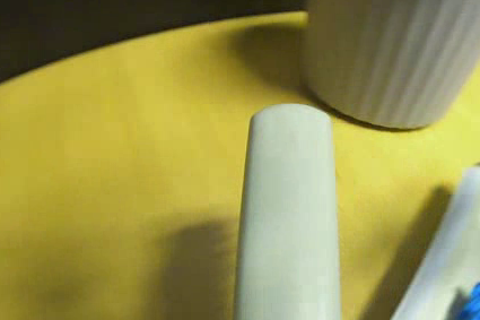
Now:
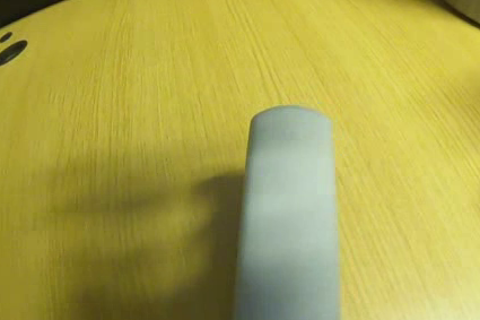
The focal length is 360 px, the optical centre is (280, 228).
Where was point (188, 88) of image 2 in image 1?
[80, 179]
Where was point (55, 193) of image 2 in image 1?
out of view
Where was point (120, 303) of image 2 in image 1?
out of view
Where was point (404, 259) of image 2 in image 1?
out of view
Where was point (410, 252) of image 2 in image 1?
out of view
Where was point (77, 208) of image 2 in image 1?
[1, 293]
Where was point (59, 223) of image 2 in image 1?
out of view
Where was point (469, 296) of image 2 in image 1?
out of view
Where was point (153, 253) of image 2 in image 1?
out of view
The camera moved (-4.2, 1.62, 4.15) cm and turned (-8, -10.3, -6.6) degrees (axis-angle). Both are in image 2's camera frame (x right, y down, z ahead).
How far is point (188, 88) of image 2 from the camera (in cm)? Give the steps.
Match in image 1: (80, 179)
Lens distortion: too large to triangulate
Depth ≈ 24.6 cm
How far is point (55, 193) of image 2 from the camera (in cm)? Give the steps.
Match in image 1: out of view, so can't triangulate
Depth ≈ 21.7 cm
